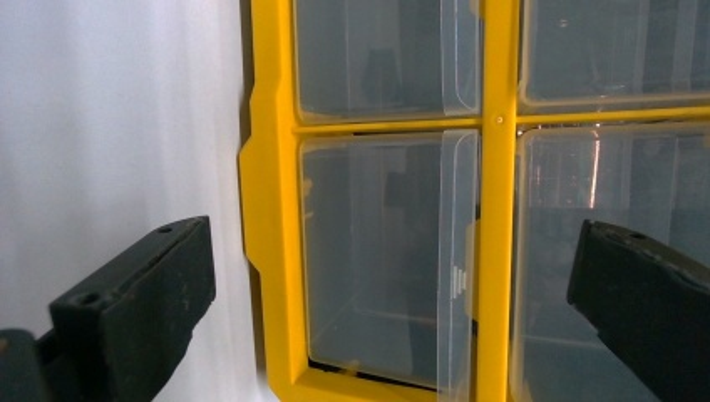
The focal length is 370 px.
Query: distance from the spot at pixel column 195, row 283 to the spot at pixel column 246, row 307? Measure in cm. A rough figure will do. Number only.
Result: 10
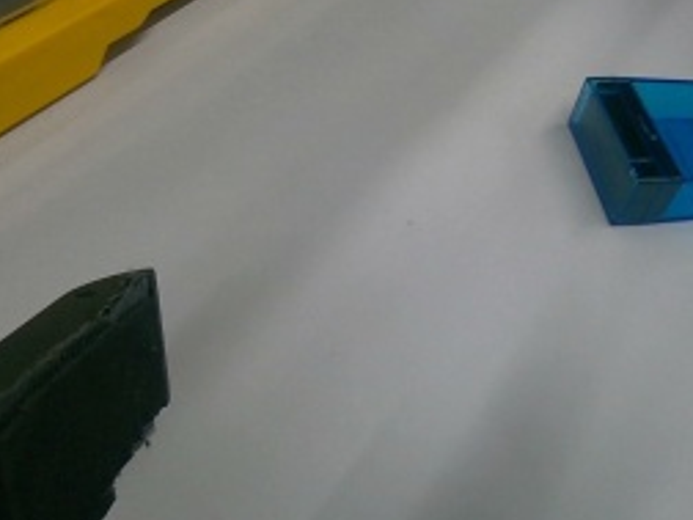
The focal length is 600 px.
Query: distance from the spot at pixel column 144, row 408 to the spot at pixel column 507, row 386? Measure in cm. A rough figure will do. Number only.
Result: 10
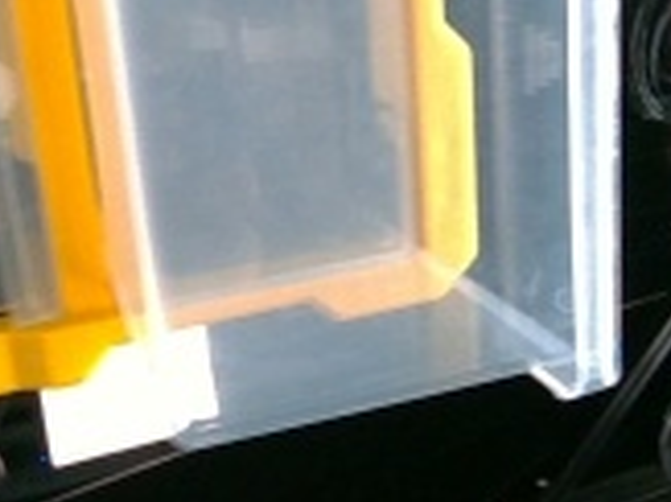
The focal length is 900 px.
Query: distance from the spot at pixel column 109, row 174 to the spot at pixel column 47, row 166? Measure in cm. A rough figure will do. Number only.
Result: 2
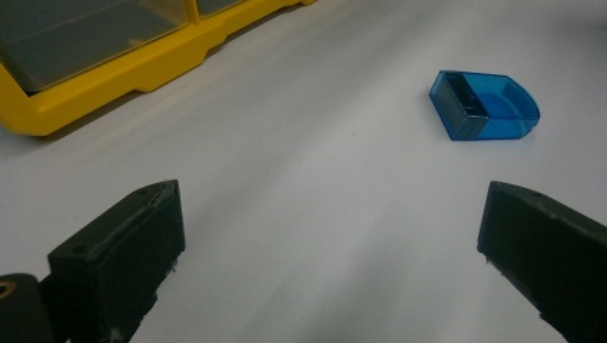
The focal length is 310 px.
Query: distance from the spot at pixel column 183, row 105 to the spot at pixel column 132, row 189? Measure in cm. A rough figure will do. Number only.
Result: 7
